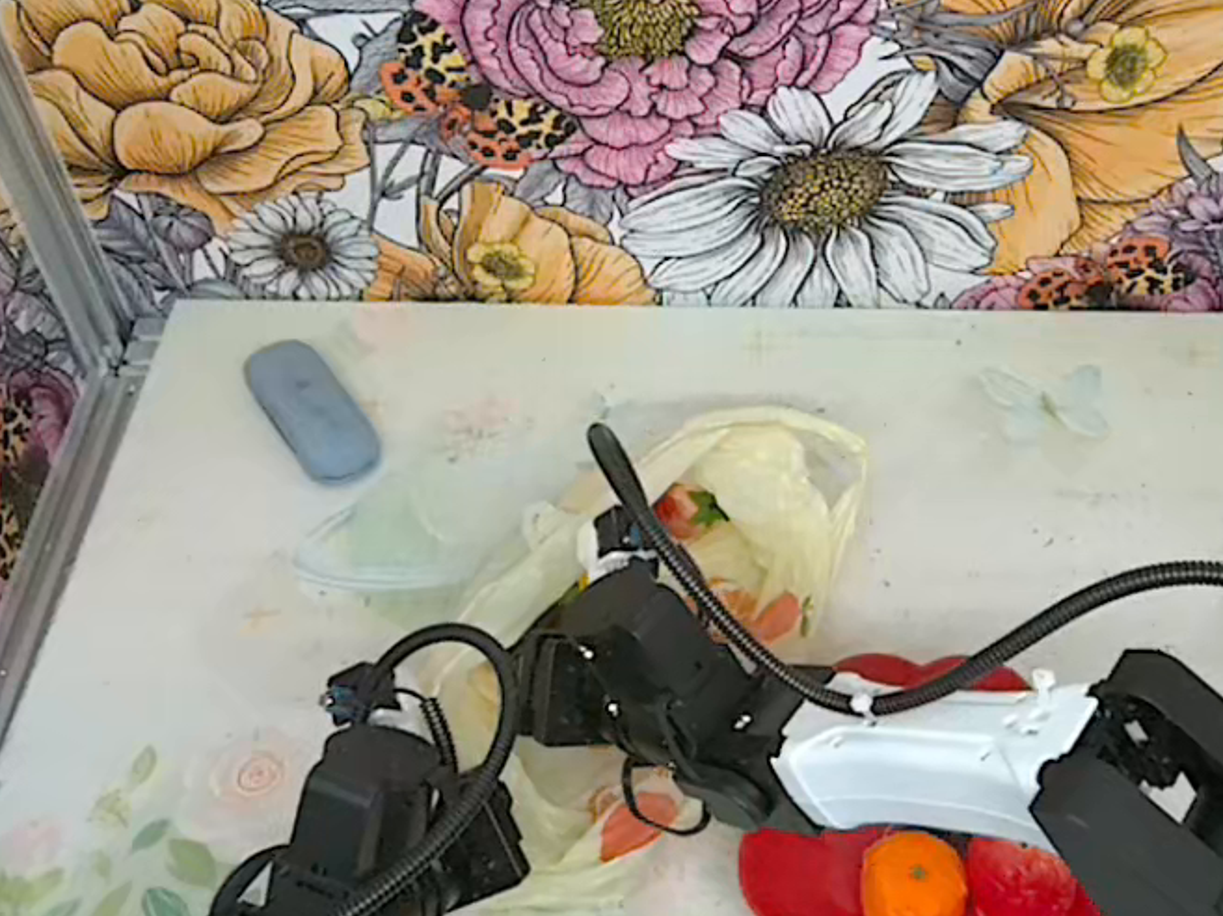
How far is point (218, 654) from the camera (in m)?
1.04
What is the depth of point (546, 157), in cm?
115.0
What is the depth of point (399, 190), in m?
1.18
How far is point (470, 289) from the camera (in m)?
1.26
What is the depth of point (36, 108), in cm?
110.1
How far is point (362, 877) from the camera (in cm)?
67.1
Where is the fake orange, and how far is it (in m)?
(914, 889), 0.866 m
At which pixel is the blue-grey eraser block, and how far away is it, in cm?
(293, 384), 115.6 cm
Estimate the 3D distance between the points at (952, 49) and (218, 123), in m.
0.58
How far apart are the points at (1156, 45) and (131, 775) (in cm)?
91.1
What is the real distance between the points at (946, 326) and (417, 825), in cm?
72.0
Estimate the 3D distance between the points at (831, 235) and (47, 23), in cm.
62.8
